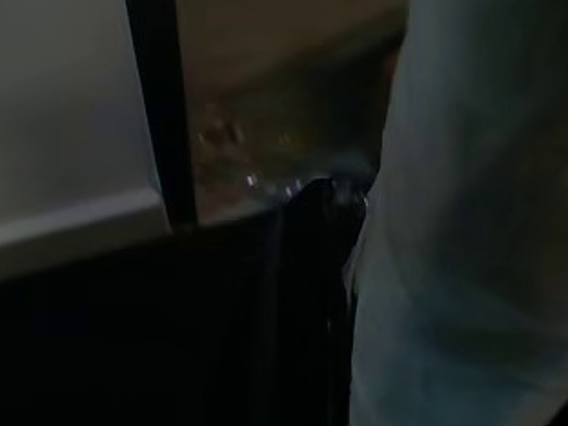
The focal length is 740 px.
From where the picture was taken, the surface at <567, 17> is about 9.1 centimetres away.
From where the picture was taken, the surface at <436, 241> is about 10.2 centimetres away.
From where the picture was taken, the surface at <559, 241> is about 10.1 centimetres away.
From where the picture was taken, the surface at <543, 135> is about 9.8 centimetres away.
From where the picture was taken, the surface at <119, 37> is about 52.0 centimetres away.
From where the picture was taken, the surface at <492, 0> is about 9.3 centimetres away.
